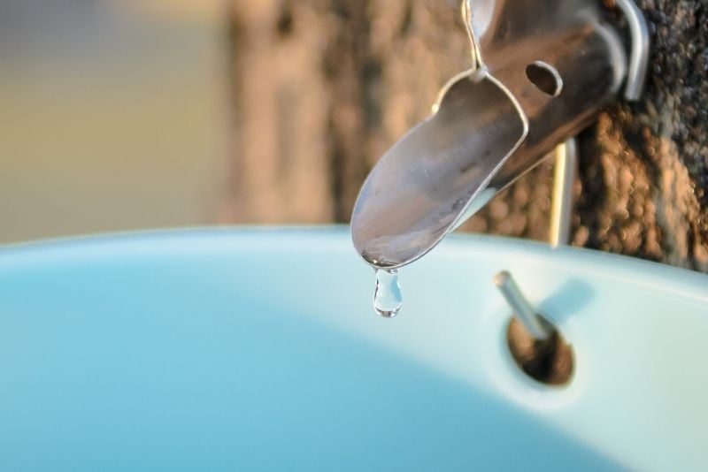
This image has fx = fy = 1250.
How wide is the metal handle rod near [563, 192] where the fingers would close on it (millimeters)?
Approx. 4 mm.
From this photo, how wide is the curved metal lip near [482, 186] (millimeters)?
Approx. 18 mm.
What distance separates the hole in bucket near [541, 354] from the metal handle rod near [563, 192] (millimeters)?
Approx. 39 mm.
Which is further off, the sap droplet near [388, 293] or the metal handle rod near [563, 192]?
The metal handle rod.
